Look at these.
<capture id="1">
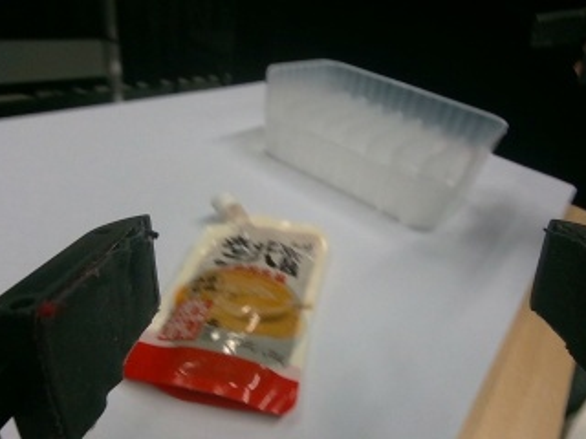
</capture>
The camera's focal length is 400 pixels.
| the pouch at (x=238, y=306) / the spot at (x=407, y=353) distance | 11.1 cm |
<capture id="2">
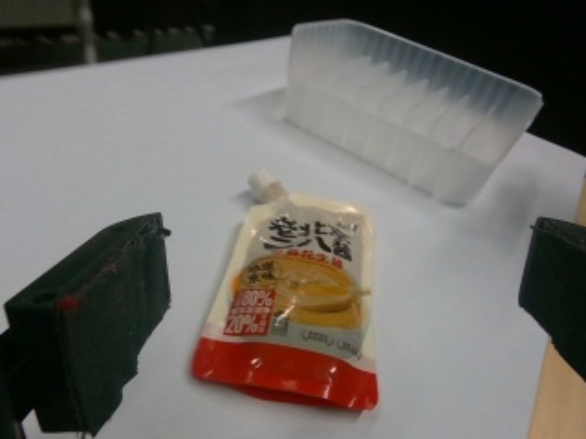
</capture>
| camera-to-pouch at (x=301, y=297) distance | 21.9 cm |
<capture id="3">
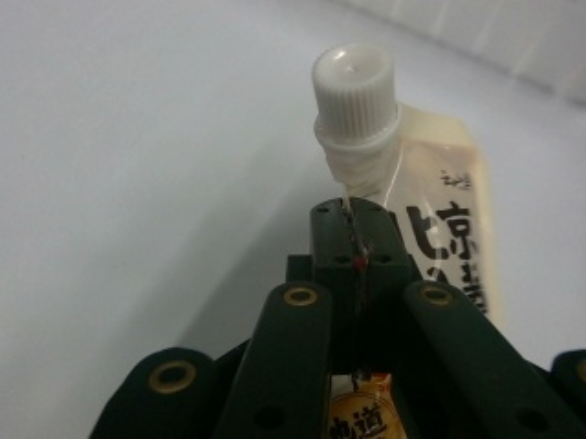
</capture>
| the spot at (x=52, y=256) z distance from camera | 15.9 cm |
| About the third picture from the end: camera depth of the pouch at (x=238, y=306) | 23.4 cm |
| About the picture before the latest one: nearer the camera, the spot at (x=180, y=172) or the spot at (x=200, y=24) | The spot at (x=180, y=172) |
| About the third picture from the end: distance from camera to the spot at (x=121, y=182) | 36.3 cm |
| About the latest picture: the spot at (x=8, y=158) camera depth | 17.8 cm |
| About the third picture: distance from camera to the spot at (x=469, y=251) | 11.3 cm |
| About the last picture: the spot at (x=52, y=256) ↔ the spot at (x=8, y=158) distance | 5.5 cm |
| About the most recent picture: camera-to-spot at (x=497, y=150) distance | 19.7 cm |
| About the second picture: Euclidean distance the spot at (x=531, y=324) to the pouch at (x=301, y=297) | 16.8 cm |
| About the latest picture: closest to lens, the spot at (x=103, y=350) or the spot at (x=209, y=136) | The spot at (x=103, y=350) |
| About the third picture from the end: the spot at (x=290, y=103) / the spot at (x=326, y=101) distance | 5.4 cm |
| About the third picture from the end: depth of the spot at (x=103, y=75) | 176.4 cm |
